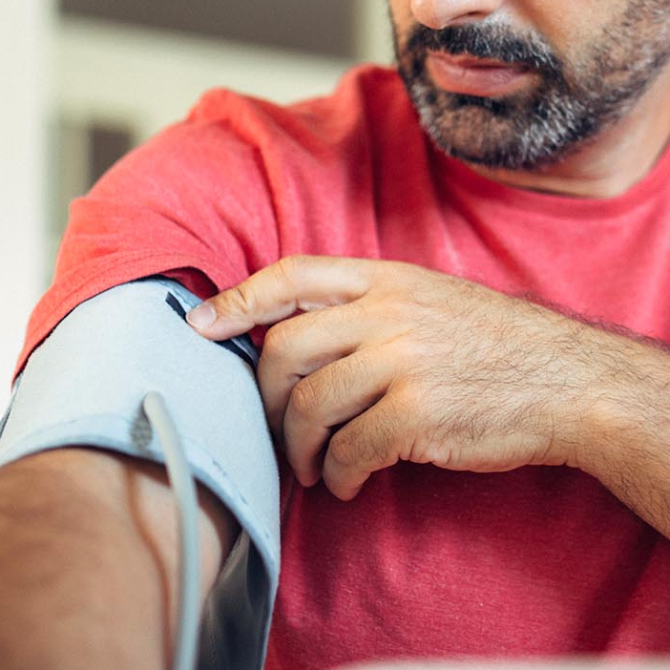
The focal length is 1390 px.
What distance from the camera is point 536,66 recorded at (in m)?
1.11

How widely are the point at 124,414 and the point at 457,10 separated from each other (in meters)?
0.51

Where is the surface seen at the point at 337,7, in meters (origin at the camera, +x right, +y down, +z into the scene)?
(0.01, -1.15, 4.87)

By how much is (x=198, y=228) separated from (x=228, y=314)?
144mm

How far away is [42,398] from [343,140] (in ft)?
1.69

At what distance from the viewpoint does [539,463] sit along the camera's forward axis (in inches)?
37.5

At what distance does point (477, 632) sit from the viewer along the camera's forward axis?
1020 millimetres

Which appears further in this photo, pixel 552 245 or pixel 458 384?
pixel 552 245

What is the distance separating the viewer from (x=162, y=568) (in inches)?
24.5

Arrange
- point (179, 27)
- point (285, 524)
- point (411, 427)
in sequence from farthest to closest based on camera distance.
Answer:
point (179, 27)
point (285, 524)
point (411, 427)

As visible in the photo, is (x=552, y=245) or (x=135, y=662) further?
(x=552, y=245)

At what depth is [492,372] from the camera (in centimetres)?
87

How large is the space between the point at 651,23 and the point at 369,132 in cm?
25

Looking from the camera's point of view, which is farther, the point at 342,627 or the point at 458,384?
the point at 342,627

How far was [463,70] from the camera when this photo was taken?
1097 millimetres

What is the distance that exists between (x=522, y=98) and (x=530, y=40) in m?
0.05

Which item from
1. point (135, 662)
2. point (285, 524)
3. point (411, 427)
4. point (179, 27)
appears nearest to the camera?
point (135, 662)

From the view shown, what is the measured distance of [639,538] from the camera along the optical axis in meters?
1.04

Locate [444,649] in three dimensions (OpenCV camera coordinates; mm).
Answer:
(79, 228, 1017)

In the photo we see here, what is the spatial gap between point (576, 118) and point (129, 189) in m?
0.39

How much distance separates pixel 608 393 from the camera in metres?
0.88

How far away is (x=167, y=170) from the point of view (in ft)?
3.24

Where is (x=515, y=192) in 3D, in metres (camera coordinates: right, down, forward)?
(0.15, -0.12, 1.16)
